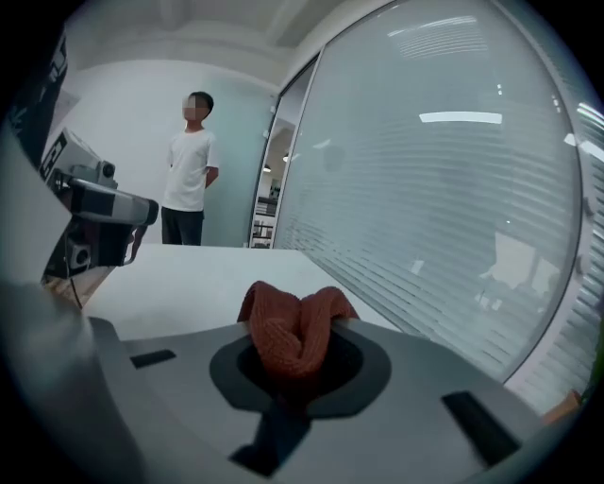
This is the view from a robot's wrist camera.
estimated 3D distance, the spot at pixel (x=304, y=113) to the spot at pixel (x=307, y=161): 40 centimeters.
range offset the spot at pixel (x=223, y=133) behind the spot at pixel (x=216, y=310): 101 centimeters.
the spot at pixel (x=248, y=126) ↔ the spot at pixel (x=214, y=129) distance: 39 centimeters.
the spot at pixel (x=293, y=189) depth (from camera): 78 centimeters.
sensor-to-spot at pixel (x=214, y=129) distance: 118 centimeters.
